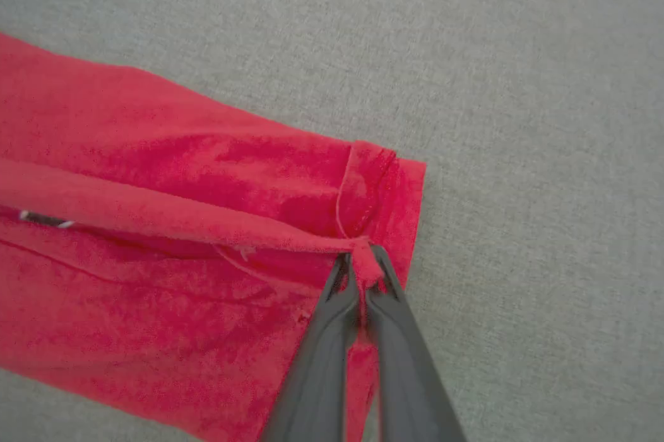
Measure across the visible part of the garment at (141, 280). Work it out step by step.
Physical span ≈ 14.4 cm
Edges: (102, 402), (201, 95)
Span in pixels = √((201 − 102)² + (402 − 95)²) = 323 px
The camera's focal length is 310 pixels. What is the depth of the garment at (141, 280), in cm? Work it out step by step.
Depth = focal length × physical span ÷ span in pixels = 310 × 14.4 ÷ 323 = 13.8 cm
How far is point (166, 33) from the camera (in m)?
0.168
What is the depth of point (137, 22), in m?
0.169
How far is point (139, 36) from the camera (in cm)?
16.5
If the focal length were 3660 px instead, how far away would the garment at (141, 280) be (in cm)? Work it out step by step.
Depth = focal length × physical span ÷ span in pixels = 3660 × 14.4 ÷ 323 = 163.2 cm
